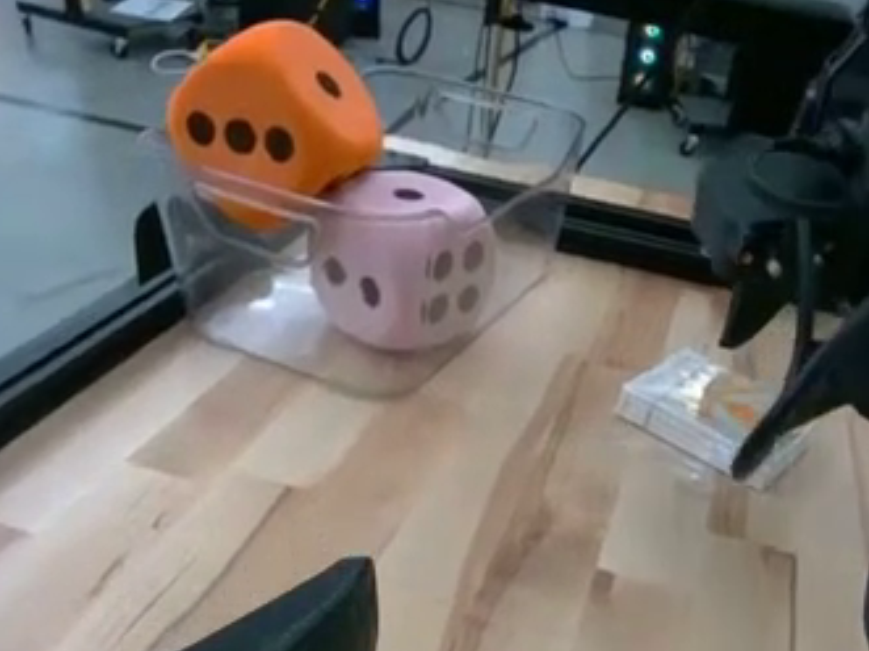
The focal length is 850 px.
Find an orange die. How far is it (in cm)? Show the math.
Position in the image: (269, 124)
Endpoints: (185, 165), (355, 71)
Apparent size = √((355 − 185)² + (165 − 71)²) = 194 px
Physical size ≈ 10.5 cm
Depth = focal length × physical size / apparent size = 850 × 10.5 / 194 = 46.0 cm
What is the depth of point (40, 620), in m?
0.310
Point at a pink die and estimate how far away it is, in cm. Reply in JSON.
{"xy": [405, 255], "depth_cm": 43.4}
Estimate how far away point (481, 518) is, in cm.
38.8
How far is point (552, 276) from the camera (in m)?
0.604
